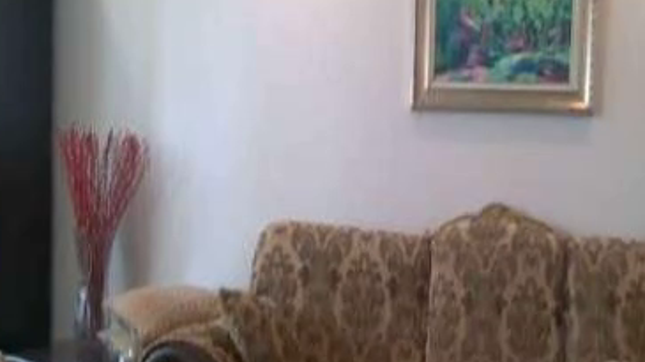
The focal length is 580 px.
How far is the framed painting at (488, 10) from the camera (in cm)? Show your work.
Real size ≈ 79.1 cm
Endpoints: (418, 9), (594, 13)
Size in pixels = √((594 − 418)² + (13 − 9)²) = 176 px
Depth = focal length × real size / size in pixels = 580 × 79.1 / 176 = 260.7 cm
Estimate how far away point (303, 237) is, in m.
2.450
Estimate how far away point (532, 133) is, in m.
2.615
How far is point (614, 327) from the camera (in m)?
2.224
